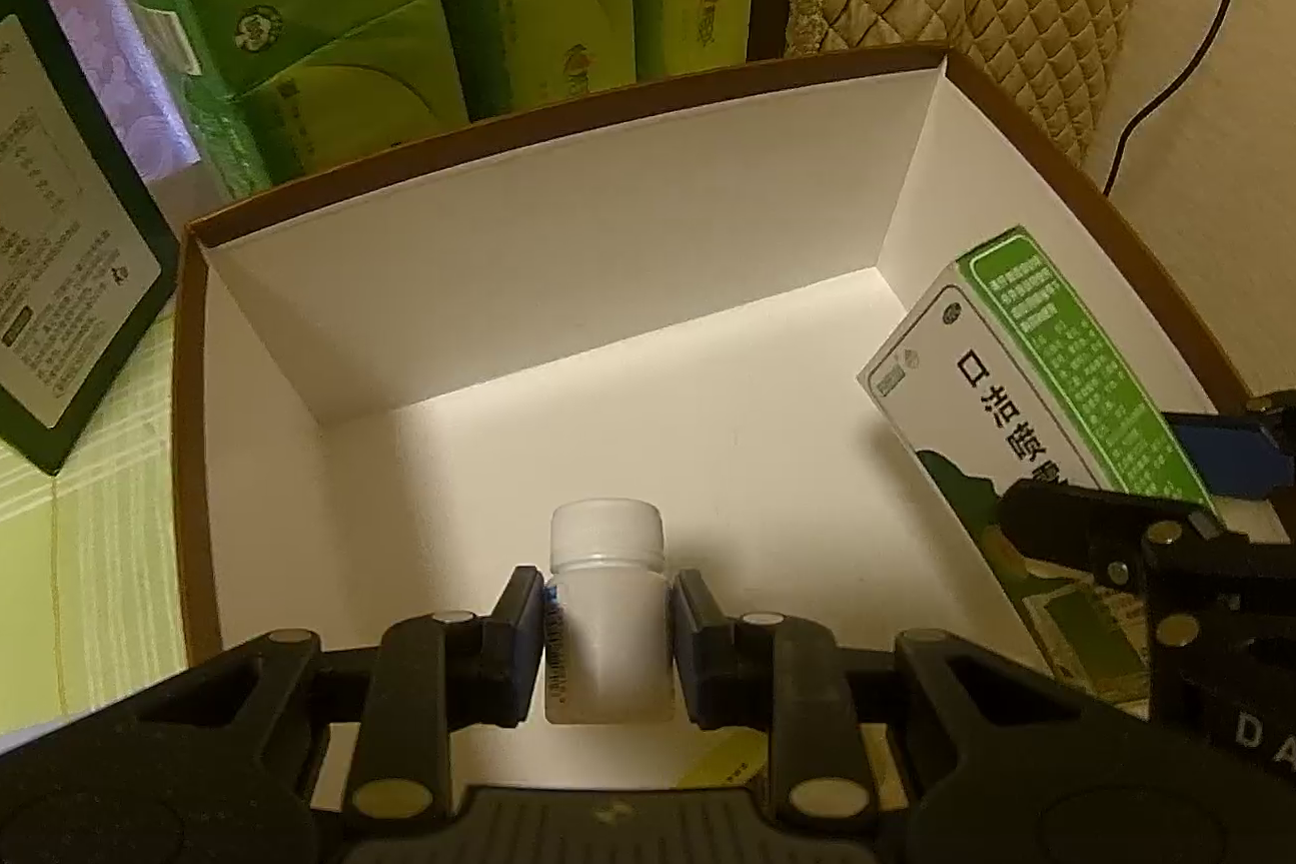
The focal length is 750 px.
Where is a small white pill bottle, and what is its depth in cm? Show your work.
Position in the image: (607, 607)
Opposite edges: (609, 499), (609, 724)
Size in the image = 724 − 499 = 225 px
Real size ≈ 4.3 cm
Depth = focal length × real size ÷ size in the image = 750 × 4.3 ÷ 225 = 14.3 cm
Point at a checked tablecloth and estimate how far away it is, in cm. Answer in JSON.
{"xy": [32, 572], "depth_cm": 22.8}
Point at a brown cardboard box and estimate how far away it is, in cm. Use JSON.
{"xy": [532, 291], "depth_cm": 22.8}
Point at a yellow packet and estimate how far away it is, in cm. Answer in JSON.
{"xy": [723, 762], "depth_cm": 20.4}
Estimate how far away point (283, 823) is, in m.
0.054
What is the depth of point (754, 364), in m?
0.271
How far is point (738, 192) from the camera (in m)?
0.226
